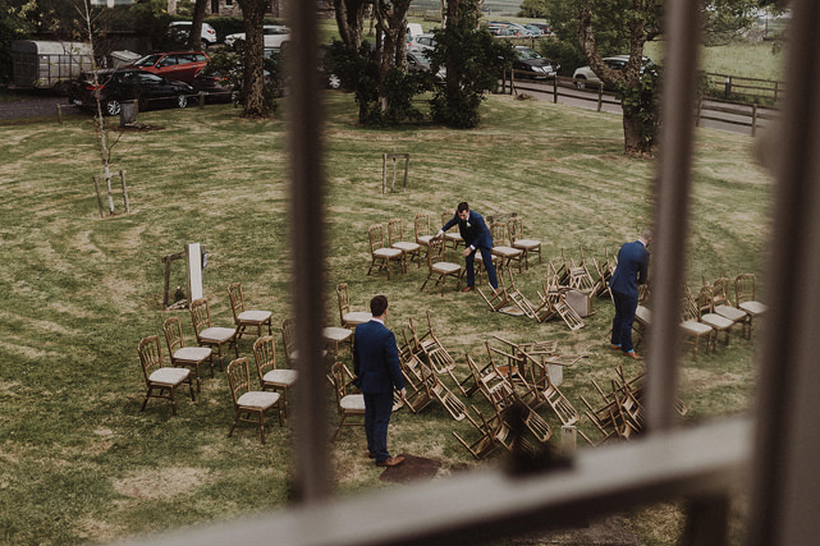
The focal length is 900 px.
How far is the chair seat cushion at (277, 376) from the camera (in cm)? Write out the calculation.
Endpoints: (262, 377), (297, 378)
Actual span ≈ 31.9 cm
Span in pixels = sqrt((297 - 262)^2 + (378 - 377)^2) = 35 px
Depth = focal length * actual span / span in pixels = 900 * 31.9 / 35 = 820.3 cm
